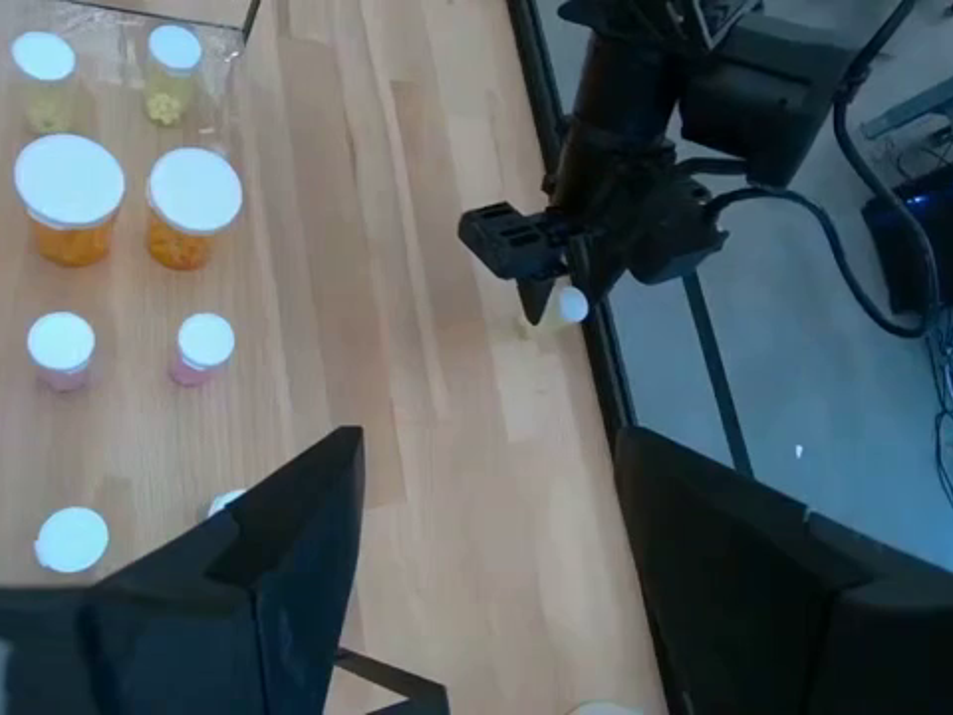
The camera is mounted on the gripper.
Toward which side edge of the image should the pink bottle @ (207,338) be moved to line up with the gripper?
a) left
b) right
b
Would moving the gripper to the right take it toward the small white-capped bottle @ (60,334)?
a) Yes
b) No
b
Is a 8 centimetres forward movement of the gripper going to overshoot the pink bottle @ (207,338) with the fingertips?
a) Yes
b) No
b
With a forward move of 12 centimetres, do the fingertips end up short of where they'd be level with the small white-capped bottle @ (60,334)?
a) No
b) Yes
b
